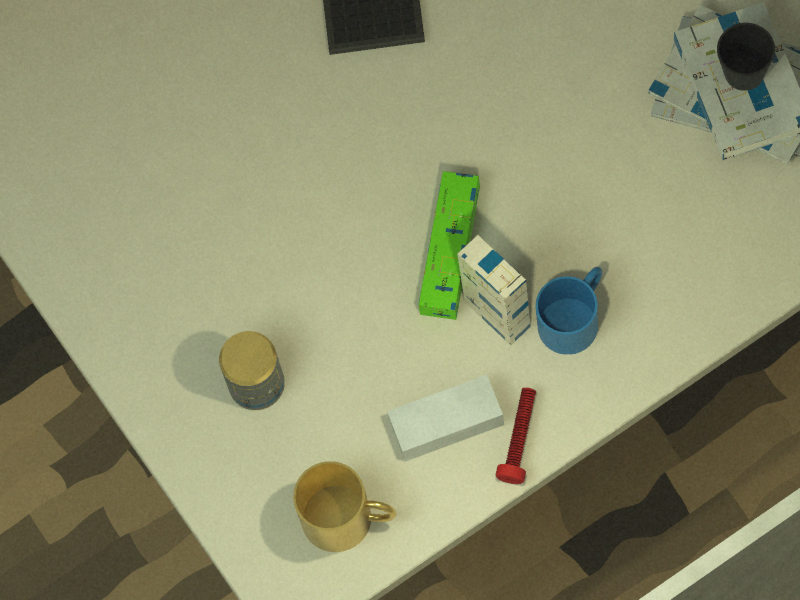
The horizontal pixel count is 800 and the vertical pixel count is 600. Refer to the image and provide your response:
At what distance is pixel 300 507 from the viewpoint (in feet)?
13.96

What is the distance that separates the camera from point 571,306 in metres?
4.36

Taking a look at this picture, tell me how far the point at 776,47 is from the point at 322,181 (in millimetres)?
628

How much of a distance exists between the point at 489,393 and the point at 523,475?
11.5 cm

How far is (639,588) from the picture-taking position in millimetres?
4950

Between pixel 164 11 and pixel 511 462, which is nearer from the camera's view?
pixel 511 462

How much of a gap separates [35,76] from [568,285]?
797mm

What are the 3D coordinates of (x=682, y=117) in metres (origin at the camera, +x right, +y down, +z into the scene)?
(0.375, -0.242, 4.432)

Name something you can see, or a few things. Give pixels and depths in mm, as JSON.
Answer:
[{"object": "box", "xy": [494, 289], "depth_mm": 4191}, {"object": "mug", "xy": [568, 313], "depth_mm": 4358}]

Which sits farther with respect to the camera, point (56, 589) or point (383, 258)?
point (56, 589)

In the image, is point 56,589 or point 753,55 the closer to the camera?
point 753,55

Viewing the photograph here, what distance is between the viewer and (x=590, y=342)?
433.7 cm

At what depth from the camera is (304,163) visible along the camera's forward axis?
14.633ft

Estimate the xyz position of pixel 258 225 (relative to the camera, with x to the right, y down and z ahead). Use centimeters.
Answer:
(-18.8, -9.9, 443.5)

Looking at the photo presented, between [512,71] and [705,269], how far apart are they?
38.3 centimetres

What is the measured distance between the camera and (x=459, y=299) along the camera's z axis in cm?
437.2

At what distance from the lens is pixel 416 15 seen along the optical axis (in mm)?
4507

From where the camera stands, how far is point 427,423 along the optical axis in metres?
4.28
